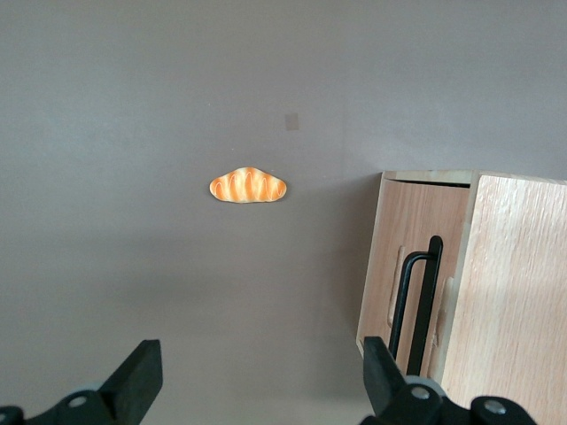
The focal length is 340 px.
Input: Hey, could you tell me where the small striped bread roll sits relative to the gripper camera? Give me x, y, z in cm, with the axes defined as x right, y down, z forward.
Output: (-7.2, -5.6, 60.0)
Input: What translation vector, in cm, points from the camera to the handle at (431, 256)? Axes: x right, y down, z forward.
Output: (16.2, 4.3, 38.2)
